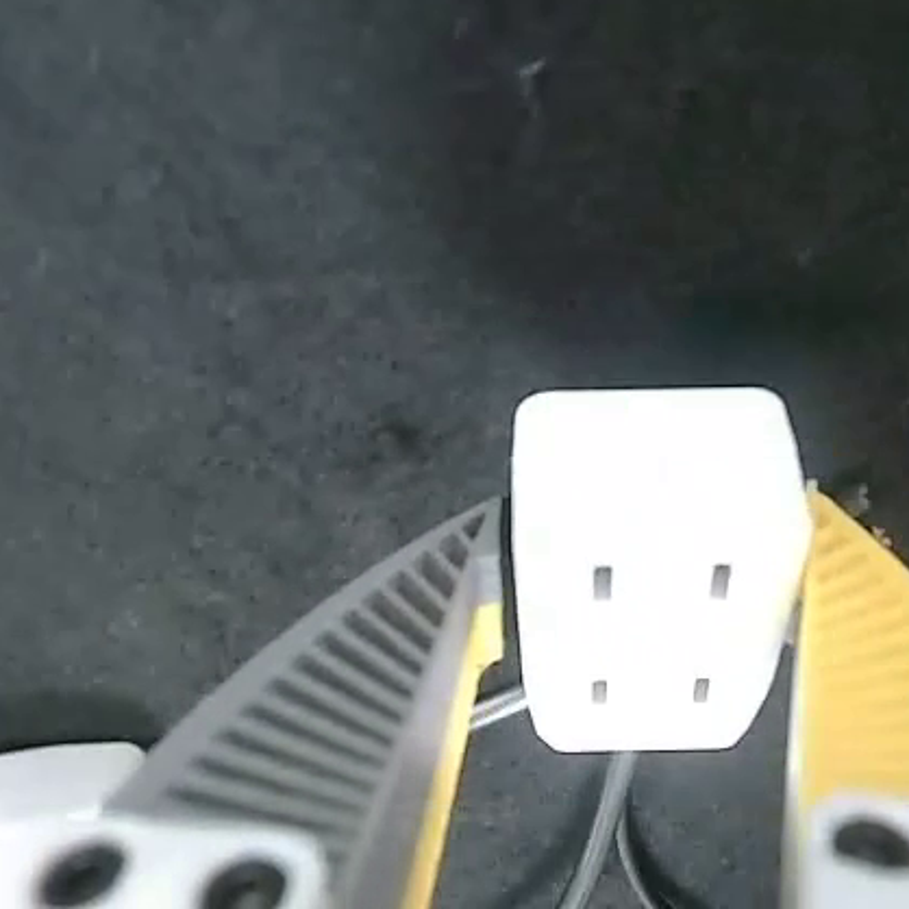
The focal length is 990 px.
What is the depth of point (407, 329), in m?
0.135
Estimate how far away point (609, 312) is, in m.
0.134
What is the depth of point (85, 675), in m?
0.164
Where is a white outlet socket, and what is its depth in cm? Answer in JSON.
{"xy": [653, 592], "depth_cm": 10.9}
